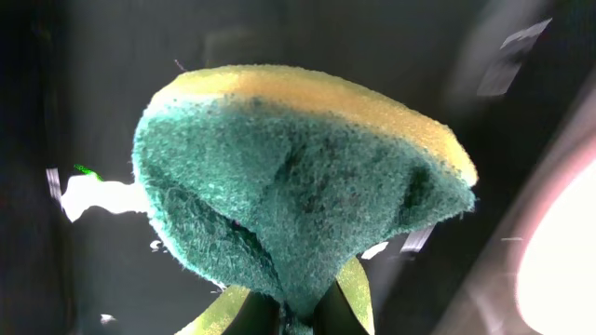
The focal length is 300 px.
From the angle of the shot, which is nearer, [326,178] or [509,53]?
[326,178]

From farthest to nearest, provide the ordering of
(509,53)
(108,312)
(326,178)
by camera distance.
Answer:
1. (108,312)
2. (509,53)
3. (326,178)

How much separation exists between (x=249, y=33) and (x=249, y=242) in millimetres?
74

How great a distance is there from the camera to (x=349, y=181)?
0.061 meters

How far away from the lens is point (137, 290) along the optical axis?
0.154 metres

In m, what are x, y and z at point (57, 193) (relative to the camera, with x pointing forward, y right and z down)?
(0.122, -0.099, 0.010)

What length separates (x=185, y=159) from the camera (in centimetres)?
6.0

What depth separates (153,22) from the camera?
10.1 centimetres

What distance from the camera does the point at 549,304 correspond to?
8.01 inches

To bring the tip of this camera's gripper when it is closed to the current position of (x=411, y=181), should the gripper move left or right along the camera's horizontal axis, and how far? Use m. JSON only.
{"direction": "right", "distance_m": 0.024}

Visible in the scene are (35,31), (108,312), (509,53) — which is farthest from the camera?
(108,312)

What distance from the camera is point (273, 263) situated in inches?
2.88

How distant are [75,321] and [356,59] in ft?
0.621

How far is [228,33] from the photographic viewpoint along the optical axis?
0.346 ft

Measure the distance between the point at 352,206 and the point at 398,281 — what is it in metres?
0.134

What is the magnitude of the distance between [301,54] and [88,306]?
0.534 ft

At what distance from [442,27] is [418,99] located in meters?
0.028

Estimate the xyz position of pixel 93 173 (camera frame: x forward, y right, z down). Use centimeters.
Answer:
(12.2, -8.3, 0.2)

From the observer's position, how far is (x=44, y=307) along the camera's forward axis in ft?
0.442

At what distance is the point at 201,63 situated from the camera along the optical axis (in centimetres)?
10.9

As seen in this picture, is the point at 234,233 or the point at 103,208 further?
the point at 103,208

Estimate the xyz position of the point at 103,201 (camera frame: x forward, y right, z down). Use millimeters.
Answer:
(128, -83, 14)

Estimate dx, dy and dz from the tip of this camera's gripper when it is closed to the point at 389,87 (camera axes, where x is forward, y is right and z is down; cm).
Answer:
(2.8, 3.8, -6.6)

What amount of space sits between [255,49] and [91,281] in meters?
0.136

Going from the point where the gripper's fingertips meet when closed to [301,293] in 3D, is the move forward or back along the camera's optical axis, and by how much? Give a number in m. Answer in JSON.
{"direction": "back", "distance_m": 0.021}

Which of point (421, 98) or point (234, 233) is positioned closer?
point (234, 233)

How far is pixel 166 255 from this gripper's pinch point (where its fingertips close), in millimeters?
82
